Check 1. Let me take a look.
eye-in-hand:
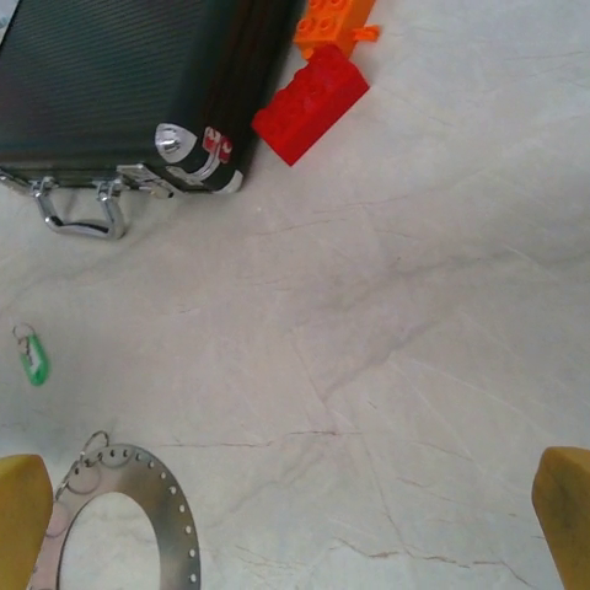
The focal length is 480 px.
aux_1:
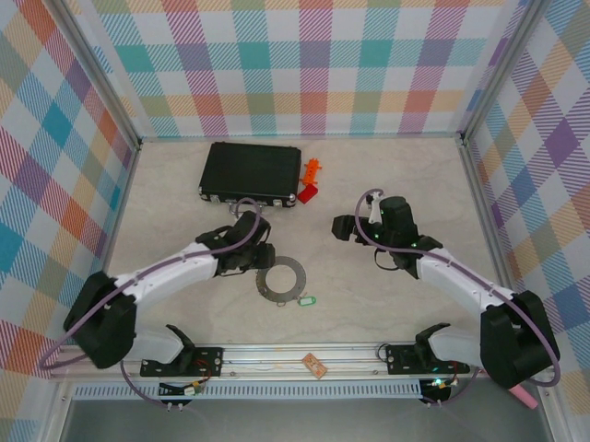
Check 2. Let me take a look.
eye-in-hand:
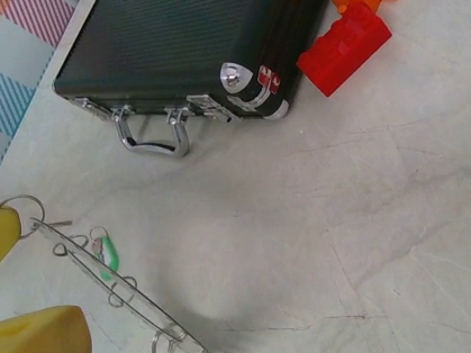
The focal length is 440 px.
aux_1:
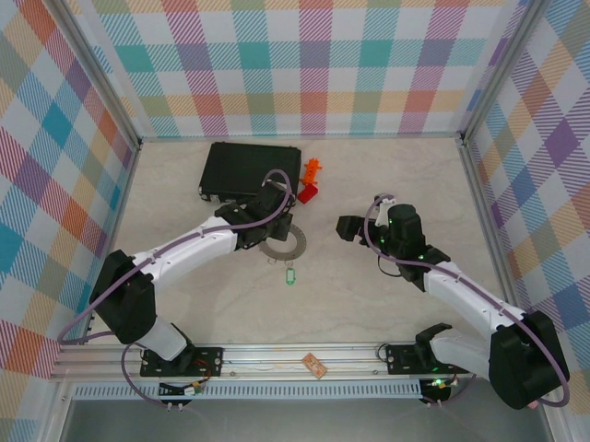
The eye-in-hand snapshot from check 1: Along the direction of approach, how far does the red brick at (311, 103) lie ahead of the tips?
8.8 in
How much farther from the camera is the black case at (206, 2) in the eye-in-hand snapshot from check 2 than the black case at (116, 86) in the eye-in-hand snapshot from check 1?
2.0 in
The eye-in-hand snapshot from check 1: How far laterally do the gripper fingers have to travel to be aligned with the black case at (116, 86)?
left 4.2 in
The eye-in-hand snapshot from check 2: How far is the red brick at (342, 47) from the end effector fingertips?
9.7 in
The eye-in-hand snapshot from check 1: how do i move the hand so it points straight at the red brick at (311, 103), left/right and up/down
right 0.5 in / up 2.0 in
